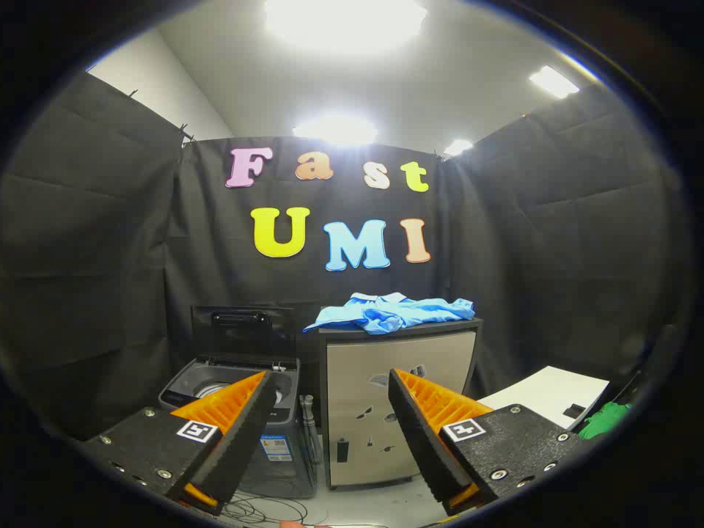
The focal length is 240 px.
Tell me the distance from the camera to the grey hose near (x=308, y=418). I need it in metres. Reply in plain English.
=> Approximately 0.678m.
What distance separates point (x=259, y=198) from the camera (metres)? Reply in plain English.
=> Point (x=259, y=198) sits about 1.223m away.
Where along the depth axis is the small cabinet near (x=358, y=389), counting from the camera (metres)? Reply in plain English.
=> 0.461m from the camera.
ok so point (x=411, y=404) and point (x=283, y=380), which one is further away from the camera in this shot
Reply in plain English.
=> Point (x=283, y=380) sits farther back.
Can you measure the small cabinet near (x=358, y=389) to point (x=293, y=452) (metres)? Reply in plain English.
=> My estimate is 0.264m.
